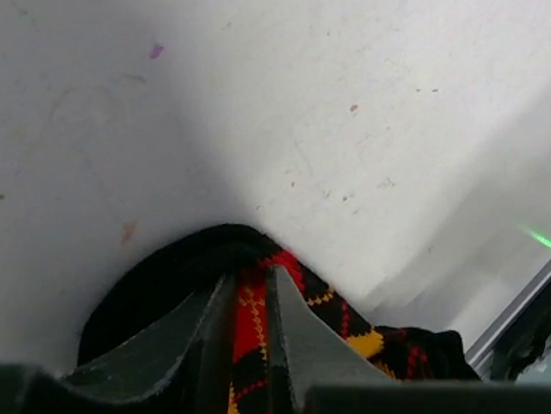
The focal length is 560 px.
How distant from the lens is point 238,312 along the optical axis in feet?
0.50

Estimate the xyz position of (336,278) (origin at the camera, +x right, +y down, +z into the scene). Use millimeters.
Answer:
(22, 26, 199)

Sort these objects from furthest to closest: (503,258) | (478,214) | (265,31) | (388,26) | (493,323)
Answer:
1. (493,323)
2. (503,258)
3. (478,214)
4. (388,26)
5. (265,31)

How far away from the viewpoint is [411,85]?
0.567ft

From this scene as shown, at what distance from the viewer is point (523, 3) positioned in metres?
0.19

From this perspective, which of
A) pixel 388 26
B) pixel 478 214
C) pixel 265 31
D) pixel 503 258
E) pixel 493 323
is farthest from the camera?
pixel 493 323

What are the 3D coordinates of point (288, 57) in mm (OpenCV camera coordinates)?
(3, -36, 134)

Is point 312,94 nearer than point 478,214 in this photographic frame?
Yes

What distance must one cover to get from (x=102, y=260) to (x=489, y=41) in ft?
0.48

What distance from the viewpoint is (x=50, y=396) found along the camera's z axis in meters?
0.04

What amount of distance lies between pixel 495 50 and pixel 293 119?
0.09 metres

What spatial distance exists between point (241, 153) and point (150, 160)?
2.6cm

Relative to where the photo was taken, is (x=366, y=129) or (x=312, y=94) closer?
(x=312, y=94)

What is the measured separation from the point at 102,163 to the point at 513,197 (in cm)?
22.4

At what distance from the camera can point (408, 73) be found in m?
0.17

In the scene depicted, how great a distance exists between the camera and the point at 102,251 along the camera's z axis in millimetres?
125

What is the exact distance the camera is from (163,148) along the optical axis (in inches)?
4.81

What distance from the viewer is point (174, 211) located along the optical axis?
13.3 centimetres

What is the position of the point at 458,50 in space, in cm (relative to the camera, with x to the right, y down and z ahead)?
(6.0, -5.1, 18.1)

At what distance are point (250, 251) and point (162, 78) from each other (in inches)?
2.09

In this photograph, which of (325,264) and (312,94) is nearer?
(312,94)

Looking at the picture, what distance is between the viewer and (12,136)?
0.325 ft

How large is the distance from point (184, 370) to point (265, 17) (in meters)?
0.08
